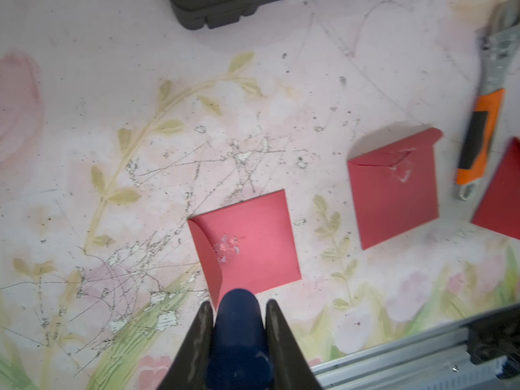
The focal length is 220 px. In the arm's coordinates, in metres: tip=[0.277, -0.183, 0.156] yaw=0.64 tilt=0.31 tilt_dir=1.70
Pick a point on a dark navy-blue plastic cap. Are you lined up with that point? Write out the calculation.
Dark navy-blue plastic cap: pixel (237, 337)
Going straight down, the gripper lands at: (239, 313)
Gap right in the picture: about -0.003 m
Gap up in the picture: about 0.006 m (as if seen from straight overhead; perspective puts the point's pixel below the landing spot)
Picture right, in the arm's axes = (cos(yaw), sin(yaw)) = (cos(0.64), sin(0.64)) = (0.802, 0.597)
Picture up, in the arm's axes = (-sin(yaw), cos(yaw)) = (-0.597, 0.802)
Move = gap right * picture right + gap up * picture up = -0.003 * (0.802, 0.597) + 0.006 * (-0.597, 0.802) = (-0.006, 0.003) m
Target = tip + move = (0.277, -0.183) + (-0.006, 0.003) = (0.271, -0.180) m
Length of the move = sqrt((-0.006)^2 + 0.003^2) = 0.007 m
Lined up (within 0.02 m)? 0.007 < 0.02, so yes
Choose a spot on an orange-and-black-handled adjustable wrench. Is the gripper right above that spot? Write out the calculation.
Orange-and-black-handled adjustable wrench: pixel (478, 141)
Going straight down, the gripper lands at: (239, 313)
Gap right in the picture: about 0.297 m
Gap up in the picture: about 0.068 m
Picture right, in the arm's axes = (cos(yaw), sin(yaw)) = (cos(0.64), sin(0.64)) = (0.802, 0.597)
Picture up, in the arm's axes = (-sin(yaw), cos(yaw)) = (-0.597, 0.802)
Move = gap right * picture right + gap up * picture up = 0.297 * (0.802, 0.597) + 0.068 * (-0.597, 0.802) = (0.198, 0.232) m
Target = tip + move = (0.277, -0.183) + (0.198, 0.232) = (0.475, 0.049) m
Length of the move = sqrt(0.198^2 + 0.232^2) = 0.305 m
Lined up (within 0.02 m)? 0.305 >= 0.02, so no
